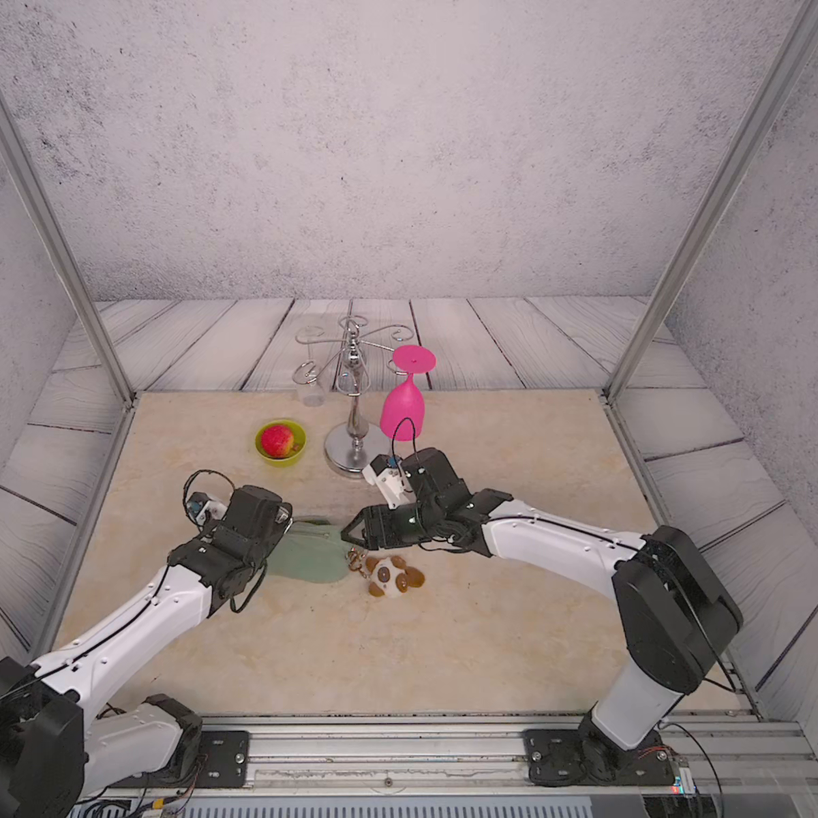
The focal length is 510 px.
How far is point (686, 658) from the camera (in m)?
0.46
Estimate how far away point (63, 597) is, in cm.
94.0
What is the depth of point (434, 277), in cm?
104.1
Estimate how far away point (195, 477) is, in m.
0.65
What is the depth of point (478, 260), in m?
1.02
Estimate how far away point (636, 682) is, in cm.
55.1
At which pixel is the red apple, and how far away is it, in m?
(276, 440), 1.068 m
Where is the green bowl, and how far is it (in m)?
(299, 436), 1.099 m
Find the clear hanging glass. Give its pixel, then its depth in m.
(312, 388), 1.063 m
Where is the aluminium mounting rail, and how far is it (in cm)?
(412, 766), 74.8 cm
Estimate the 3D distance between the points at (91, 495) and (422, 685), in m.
0.78
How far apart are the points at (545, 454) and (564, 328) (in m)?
0.28
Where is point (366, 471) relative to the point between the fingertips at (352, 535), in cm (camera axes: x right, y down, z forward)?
2.3, -10.8, -2.2
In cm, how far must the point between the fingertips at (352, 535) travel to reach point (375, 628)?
16.9
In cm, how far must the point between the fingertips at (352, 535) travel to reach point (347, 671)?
21.6
